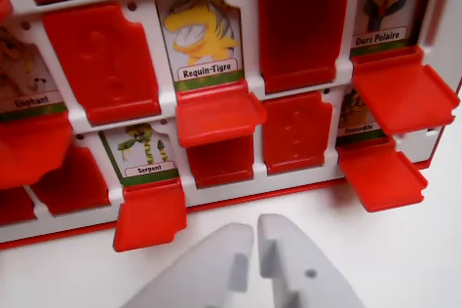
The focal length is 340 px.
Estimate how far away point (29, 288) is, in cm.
16.1
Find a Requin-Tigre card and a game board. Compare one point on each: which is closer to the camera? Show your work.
Requin-Tigre card: at (200, 36), depth ~ 11.1 cm
Game board: at (200, 189), depth ~ 14.9 cm
Depths: 11.1 < 14.9
Closer to the camera: Requin-Tigre card
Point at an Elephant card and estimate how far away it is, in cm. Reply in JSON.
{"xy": [12, 67], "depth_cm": 10.9}
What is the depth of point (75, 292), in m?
0.16
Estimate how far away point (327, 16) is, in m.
0.11
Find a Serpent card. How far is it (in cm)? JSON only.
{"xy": [140, 151], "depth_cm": 14.0}
